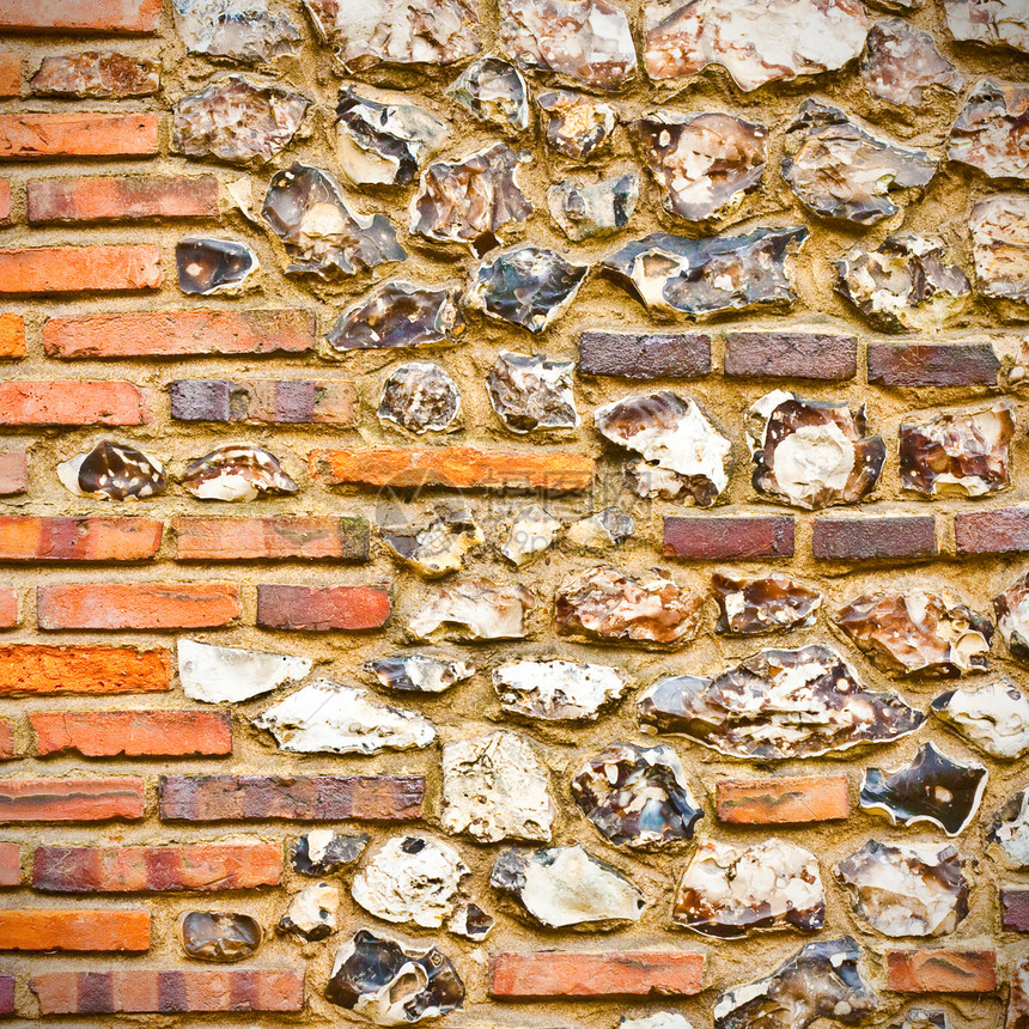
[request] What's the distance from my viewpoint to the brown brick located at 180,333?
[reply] 105.6 centimeters
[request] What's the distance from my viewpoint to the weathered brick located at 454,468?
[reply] 105.4 centimeters
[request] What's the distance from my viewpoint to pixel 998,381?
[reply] 107.5 centimeters
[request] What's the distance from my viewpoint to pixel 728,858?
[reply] 104.5 centimeters
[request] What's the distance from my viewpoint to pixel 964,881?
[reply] 105.2 centimeters
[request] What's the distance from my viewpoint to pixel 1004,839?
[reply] 105.7 centimeters
